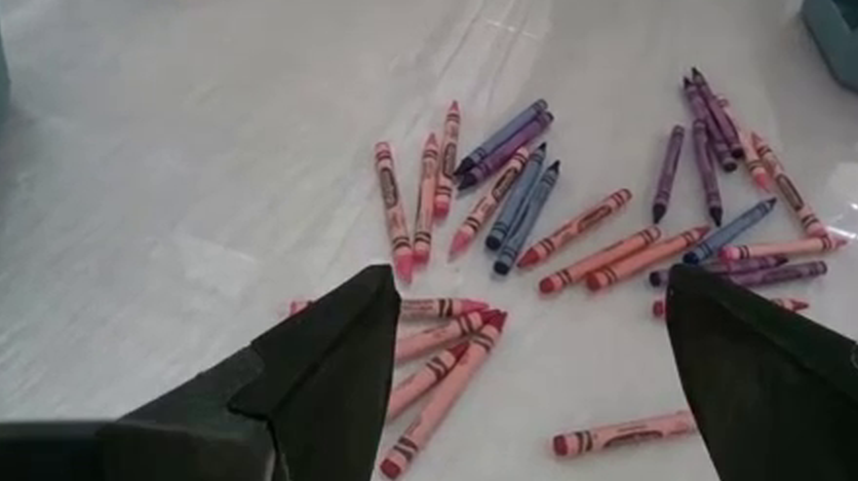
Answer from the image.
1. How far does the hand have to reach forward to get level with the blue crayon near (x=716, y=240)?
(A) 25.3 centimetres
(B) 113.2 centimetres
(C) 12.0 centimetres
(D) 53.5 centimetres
(A)
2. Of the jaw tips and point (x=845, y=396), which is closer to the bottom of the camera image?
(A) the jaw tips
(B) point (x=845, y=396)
(B)
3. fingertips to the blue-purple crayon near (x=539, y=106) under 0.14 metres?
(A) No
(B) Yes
(A)
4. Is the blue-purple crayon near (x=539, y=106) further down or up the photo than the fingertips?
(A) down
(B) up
(B)
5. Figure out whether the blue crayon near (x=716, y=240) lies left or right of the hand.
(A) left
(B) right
(B)
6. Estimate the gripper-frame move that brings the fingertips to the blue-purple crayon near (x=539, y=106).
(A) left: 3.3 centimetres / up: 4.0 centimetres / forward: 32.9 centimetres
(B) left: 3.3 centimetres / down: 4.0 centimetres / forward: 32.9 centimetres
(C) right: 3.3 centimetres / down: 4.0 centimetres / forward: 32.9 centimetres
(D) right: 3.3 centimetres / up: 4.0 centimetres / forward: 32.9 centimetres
(C)
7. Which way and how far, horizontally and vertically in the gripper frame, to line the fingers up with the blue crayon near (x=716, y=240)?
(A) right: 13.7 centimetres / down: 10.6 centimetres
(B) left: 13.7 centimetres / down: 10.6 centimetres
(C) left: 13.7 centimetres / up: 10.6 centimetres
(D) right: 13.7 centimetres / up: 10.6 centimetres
(A)
